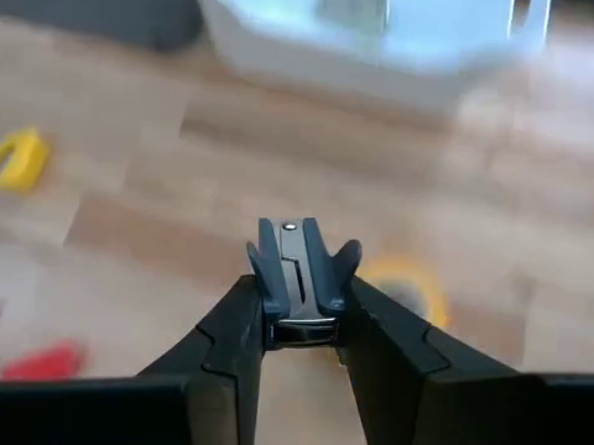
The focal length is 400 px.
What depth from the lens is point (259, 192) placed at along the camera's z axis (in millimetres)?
261

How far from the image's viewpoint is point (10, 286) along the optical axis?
230 mm

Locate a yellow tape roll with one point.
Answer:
(412, 283)

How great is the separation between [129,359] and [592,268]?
0.292 metres

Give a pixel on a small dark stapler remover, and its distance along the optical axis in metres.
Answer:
(295, 275), 0.102 metres

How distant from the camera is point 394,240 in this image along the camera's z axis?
0.260 m

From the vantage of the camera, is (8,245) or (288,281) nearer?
(288,281)

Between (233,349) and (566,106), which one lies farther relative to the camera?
(566,106)

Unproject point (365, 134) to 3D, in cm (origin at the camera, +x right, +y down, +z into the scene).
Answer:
(4.7, -6.1, 27.9)

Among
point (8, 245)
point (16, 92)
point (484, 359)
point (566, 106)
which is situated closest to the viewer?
point (484, 359)

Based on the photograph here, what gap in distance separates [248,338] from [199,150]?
0.708 ft

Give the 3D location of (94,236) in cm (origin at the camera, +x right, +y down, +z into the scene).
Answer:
(-12.8, 0.9, 24.3)

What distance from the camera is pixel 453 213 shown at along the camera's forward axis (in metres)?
0.268

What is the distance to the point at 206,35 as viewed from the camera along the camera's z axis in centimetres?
29.1

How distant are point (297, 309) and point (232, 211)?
16.8 centimetres

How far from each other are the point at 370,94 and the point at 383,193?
6.5 centimetres

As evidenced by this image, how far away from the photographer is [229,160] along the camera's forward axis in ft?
0.872

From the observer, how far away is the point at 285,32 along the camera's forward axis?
22.6 centimetres

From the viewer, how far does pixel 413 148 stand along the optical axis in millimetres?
279
